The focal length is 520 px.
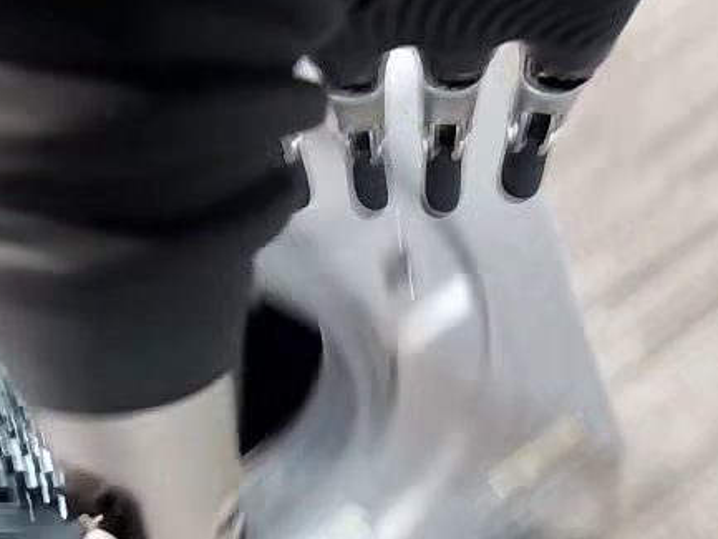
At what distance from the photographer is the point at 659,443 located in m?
0.534

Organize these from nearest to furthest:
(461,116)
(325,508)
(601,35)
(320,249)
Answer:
(601,35) < (461,116) < (320,249) < (325,508)

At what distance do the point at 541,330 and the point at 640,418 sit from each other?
324 mm

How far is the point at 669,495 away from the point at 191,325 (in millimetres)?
600

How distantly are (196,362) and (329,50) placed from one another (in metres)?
0.055

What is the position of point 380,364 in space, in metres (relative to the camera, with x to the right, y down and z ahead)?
(0.012, 0.055, 0.304)

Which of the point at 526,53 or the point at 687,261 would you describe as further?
the point at 687,261

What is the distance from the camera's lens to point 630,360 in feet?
1.925

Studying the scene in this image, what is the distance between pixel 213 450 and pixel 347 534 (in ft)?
1.089

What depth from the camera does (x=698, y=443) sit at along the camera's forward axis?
0.520 m

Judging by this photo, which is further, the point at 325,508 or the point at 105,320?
the point at 325,508

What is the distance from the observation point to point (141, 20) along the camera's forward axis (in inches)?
1.92

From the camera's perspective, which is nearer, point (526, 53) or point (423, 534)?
point (526, 53)

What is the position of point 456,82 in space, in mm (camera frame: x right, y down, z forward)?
(24, -45, 132)

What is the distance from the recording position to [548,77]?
113 mm

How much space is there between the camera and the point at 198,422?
0.082m

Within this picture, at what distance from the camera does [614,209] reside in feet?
2.263

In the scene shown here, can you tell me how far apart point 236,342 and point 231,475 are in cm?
3.3

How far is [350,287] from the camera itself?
0.891ft

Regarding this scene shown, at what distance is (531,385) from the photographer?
0.348 m

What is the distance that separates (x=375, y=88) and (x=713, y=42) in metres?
0.861

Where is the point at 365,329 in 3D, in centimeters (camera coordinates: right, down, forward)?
(0.3, 3.3, 28.7)

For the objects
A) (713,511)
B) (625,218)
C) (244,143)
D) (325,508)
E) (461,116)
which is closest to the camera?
(244,143)
